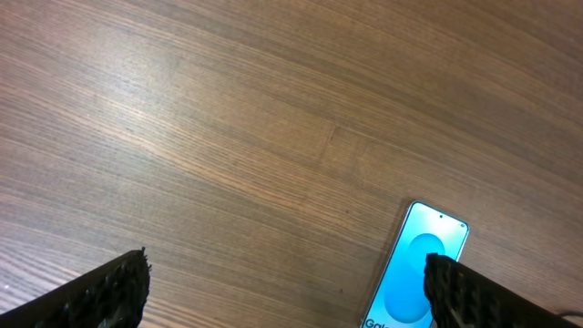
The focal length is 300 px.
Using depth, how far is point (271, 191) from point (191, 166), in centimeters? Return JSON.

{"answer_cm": 8.1}

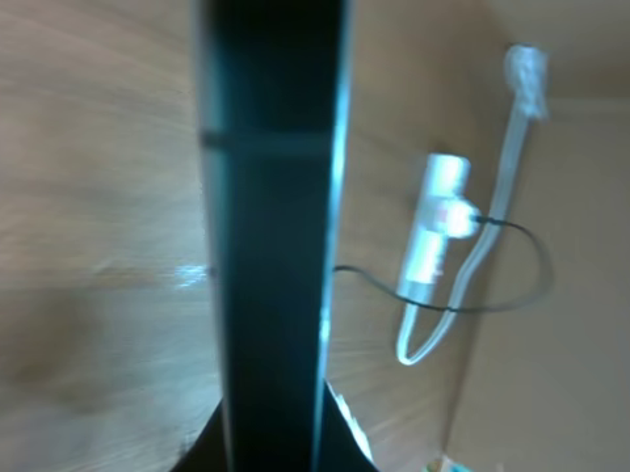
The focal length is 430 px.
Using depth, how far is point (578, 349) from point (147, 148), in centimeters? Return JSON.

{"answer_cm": 85.6}

